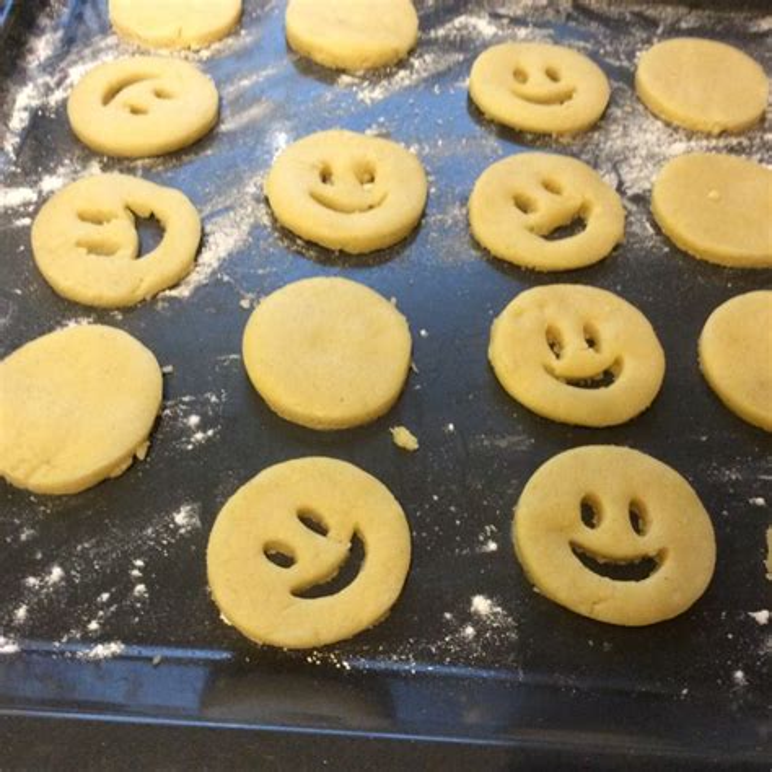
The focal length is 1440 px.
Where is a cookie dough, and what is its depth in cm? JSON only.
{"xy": [614, 536], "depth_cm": 45.2}
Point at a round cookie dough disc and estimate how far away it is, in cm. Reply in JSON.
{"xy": [308, 552], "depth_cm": 44.5}
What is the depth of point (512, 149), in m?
0.576
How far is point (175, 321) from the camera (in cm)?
50.5
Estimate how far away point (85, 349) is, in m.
0.484
